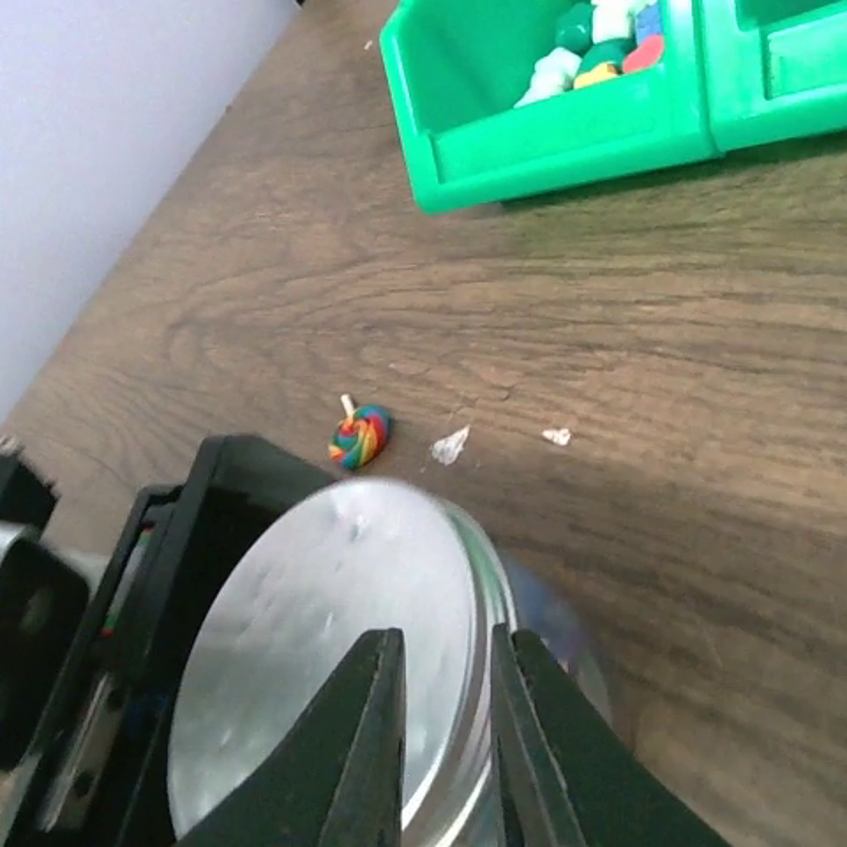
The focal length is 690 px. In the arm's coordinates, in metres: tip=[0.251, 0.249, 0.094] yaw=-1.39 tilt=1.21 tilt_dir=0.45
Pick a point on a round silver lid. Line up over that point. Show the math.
Round silver lid: pixel (369, 554)
Going straight down, the gripper lands at: (666, 784)
Gap right in the image ~ -0.029 m
Gap up in the image ~ 0.034 m
Image right, in the arm's axes = (cos(yaw), sin(yaw)) = (cos(-1.39), sin(-1.39)) = (0.180, -0.984)
Image up, in the arm's axes = (-sin(yaw), cos(yaw)) = (0.984, 0.180)
Move = gap right * image right + gap up * image up = -0.029 * (0.180, -0.984) + 0.034 * (0.984, 0.180) = (0.028, 0.035) m
Goal = tip + move = (0.251, 0.249) + (0.028, 0.035) = (0.279, 0.284) m
Length of the move = sqrt(0.028**2 + 0.035**2) = 0.045 m
Lined up already (within 0.02 m)? 0.045 >= 0.02, so no
